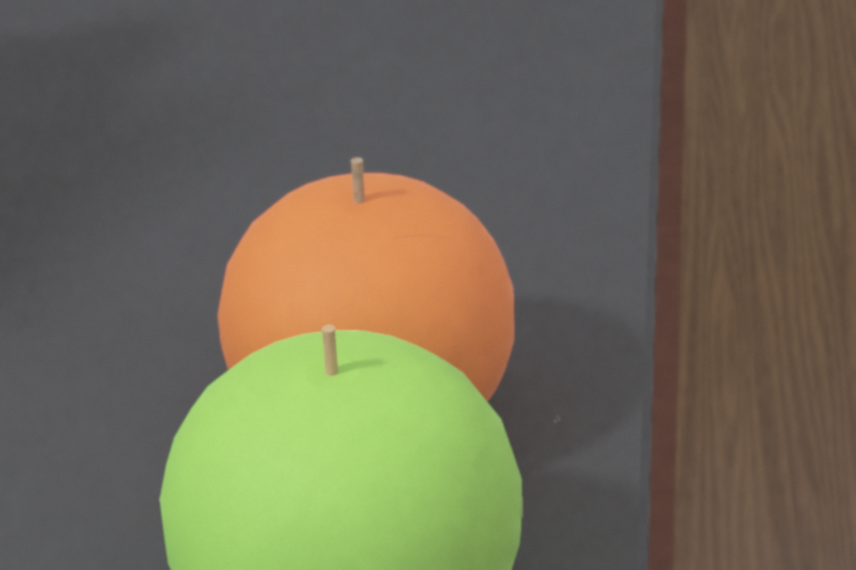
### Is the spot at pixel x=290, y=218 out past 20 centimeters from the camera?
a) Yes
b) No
a) Yes

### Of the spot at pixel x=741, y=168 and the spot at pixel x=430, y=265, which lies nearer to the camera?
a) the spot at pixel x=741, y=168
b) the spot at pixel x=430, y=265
b) the spot at pixel x=430, y=265

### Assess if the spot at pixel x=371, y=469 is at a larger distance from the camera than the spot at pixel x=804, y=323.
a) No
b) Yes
a) No

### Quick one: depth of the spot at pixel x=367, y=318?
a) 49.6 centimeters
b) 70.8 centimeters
a) 49.6 centimeters

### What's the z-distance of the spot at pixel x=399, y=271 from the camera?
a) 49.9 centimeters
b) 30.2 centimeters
a) 49.9 centimeters

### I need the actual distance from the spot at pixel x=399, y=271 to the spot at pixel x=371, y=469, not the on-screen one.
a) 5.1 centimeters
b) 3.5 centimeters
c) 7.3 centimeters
c) 7.3 centimeters

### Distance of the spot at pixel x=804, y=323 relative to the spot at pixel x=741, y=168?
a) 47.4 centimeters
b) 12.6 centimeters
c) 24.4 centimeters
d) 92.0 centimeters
c) 24.4 centimeters

